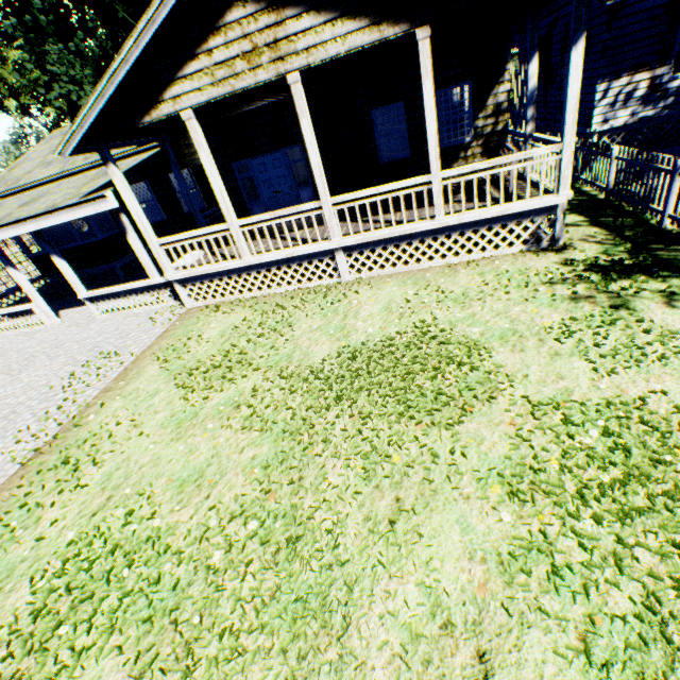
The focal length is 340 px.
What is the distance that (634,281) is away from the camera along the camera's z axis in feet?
19.1

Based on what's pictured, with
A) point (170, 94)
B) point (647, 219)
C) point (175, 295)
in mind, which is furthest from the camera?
point (175, 295)

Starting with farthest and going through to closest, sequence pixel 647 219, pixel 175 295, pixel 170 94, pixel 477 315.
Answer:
pixel 175 295
pixel 647 219
pixel 170 94
pixel 477 315

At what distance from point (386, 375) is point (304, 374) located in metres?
1.50

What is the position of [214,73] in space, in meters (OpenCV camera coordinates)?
(-2.54, -5.37, 6.86)

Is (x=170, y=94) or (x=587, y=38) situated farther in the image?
(x=587, y=38)

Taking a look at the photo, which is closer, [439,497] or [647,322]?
[439,497]

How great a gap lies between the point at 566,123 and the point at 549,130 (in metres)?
12.7

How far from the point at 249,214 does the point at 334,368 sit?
872 centimetres

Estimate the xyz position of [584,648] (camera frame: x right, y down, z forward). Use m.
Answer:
(1.72, 2.17, 2.39)

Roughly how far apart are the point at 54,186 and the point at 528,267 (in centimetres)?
1539

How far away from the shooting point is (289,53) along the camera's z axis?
650 cm

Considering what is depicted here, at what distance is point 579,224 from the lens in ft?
27.5

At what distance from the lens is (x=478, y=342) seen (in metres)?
5.48

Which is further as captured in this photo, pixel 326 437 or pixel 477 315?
pixel 477 315

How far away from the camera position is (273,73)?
6711 mm

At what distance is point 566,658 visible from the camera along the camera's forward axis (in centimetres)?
239

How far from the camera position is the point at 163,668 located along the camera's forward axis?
115 inches

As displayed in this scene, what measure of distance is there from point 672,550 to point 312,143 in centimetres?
815

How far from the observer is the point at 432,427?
14.3 feet

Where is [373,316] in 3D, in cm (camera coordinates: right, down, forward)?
(70, -50, 714)

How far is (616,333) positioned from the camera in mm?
4953

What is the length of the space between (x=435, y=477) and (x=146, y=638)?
3186 mm
